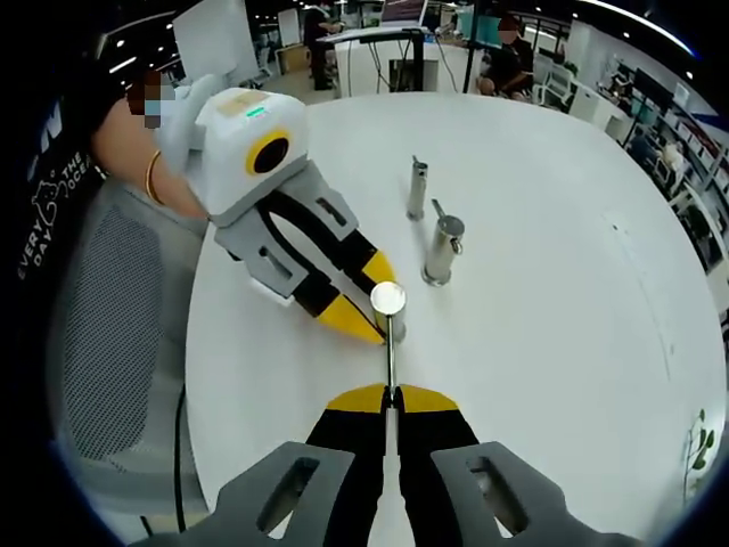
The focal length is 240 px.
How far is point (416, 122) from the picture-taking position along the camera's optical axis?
356 millimetres

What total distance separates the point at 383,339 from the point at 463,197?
0.190 meters

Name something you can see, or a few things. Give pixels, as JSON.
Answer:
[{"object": "thin cotter pin", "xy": [392, 359]}]

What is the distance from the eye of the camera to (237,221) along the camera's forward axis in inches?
4.92

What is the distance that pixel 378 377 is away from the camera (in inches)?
6.63

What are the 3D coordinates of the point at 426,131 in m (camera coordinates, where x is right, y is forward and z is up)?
(0.077, 0.337, 0.240)

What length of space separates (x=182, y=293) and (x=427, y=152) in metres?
0.396

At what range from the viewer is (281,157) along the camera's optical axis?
106mm

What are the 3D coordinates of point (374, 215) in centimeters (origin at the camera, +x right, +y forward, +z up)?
(-0.5, 24.5, 6.5)

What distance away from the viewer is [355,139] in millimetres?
328

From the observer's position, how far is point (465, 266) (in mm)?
211

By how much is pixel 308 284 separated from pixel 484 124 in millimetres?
443

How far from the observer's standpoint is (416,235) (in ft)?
0.755

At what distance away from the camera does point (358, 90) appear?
1476 millimetres

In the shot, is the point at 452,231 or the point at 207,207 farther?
the point at 452,231

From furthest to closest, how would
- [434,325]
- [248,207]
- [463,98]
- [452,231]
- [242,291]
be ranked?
[463,98], [242,291], [434,325], [452,231], [248,207]

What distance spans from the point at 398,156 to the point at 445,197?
0.326ft

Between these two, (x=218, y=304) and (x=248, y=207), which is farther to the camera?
(x=218, y=304)
